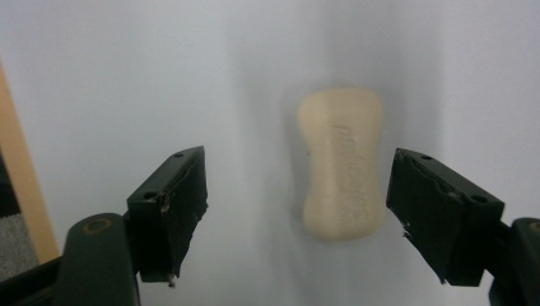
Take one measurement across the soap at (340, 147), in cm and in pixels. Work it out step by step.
Physical size ≈ 8.9 cm
Edge pixels: (340, 88), (340, 240)
Size in pixels = 240 - 88 = 152 px
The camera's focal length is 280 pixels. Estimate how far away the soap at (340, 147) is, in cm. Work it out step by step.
Depth = focal length · physical size / size in pixels = 280 · 8.9 / 152 = 16.4 cm
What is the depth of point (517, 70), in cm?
18.5
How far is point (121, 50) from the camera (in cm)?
16.4
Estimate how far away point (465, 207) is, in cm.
6.8
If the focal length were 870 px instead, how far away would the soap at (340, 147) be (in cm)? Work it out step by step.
Depth = focal length · physical size / size in pixels = 870 · 8.9 / 152 = 50.9 cm
